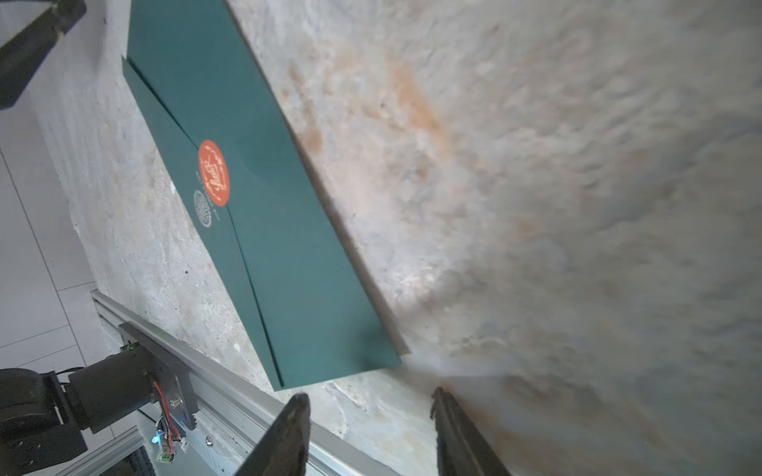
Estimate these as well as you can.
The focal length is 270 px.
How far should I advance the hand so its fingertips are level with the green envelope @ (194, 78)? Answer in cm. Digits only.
9.2
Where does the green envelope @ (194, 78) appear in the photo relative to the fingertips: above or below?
above
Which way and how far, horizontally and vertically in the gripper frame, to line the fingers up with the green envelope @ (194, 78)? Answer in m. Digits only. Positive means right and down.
-0.089, -0.101
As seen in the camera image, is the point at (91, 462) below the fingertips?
yes
